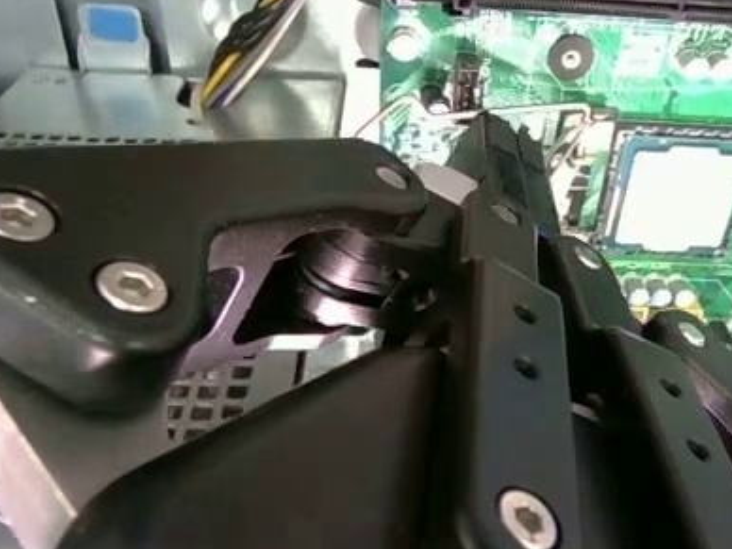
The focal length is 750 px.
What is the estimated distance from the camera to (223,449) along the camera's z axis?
6.9 cm

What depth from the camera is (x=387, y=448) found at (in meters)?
0.078

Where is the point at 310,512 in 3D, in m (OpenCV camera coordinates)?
(-0.005, 0.021, 0.067)

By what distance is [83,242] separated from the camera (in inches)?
3.06

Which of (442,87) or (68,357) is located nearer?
(68,357)

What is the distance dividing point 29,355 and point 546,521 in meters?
0.051

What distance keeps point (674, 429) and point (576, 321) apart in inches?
1.17

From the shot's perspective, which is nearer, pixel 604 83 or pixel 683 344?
pixel 683 344

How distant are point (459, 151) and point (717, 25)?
83 mm

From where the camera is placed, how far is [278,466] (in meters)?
0.070

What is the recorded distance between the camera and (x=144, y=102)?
195 millimetres

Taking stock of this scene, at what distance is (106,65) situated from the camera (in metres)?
0.208

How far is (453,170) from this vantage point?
146 mm

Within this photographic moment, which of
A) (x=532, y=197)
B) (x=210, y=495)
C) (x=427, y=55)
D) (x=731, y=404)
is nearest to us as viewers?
(x=210, y=495)

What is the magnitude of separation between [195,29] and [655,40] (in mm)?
121

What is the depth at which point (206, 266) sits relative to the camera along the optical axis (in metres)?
0.084

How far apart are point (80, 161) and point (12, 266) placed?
21 mm

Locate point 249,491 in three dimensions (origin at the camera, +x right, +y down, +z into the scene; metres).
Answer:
(-0.010, 0.019, 0.066)

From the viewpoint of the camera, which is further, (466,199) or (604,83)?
(604,83)

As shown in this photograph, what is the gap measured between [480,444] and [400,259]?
5.0cm

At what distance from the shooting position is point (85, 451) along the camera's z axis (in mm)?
71

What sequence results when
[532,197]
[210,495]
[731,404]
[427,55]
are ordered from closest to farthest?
[210,495] → [731,404] → [532,197] → [427,55]

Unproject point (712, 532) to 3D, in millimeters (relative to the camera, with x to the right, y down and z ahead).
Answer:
(36, 27, 74)
